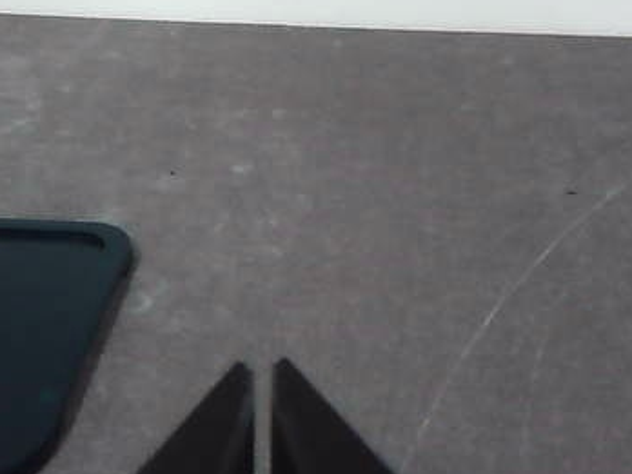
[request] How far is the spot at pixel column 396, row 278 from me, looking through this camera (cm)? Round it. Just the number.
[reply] 39
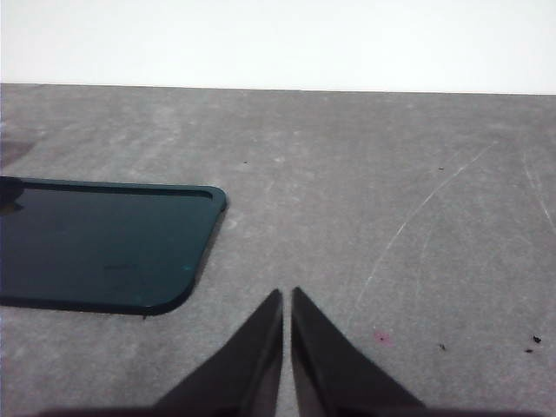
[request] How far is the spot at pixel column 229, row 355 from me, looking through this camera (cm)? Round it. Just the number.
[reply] 8
